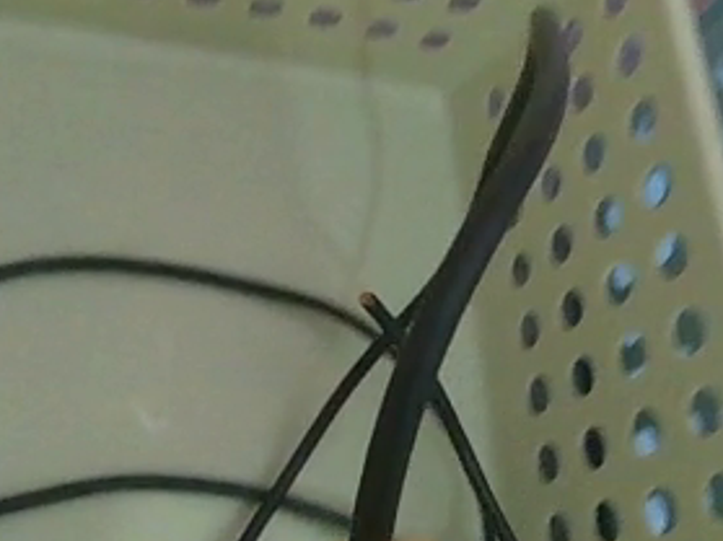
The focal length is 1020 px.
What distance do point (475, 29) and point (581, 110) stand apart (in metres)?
0.036

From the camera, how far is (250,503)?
0.211 meters

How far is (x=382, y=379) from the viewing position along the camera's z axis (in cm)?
23.3

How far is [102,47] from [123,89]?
11 millimetres

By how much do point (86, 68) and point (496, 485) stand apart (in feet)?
0.436

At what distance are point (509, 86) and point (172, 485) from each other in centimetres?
12.2

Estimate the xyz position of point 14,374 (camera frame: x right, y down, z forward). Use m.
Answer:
(-0.068, 0.020, 0.201)

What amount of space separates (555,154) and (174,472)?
0.107 meters

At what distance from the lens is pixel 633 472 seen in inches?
7.77

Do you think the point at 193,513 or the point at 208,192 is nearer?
the point at 193,513

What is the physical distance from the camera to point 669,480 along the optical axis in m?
0.189

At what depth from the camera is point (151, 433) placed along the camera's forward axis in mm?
208

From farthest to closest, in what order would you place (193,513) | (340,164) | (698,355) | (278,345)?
(340,164)
(278,345)
(193,513)
(698,355)

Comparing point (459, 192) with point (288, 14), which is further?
point (459, 192)

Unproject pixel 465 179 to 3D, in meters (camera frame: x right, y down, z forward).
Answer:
(0.026, -0.023, 0.257)

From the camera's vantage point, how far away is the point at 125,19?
0.762 feet

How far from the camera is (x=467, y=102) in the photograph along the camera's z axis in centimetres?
26.0

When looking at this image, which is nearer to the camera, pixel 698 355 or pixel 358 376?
pixel 698 355

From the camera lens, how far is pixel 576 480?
212 millimetres

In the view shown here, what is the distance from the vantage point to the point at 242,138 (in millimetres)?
242

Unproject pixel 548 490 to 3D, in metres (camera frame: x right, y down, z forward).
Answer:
(0.040, 0.047, 0.219)

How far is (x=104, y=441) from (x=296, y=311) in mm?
52

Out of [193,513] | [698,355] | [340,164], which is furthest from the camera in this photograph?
[340,164]
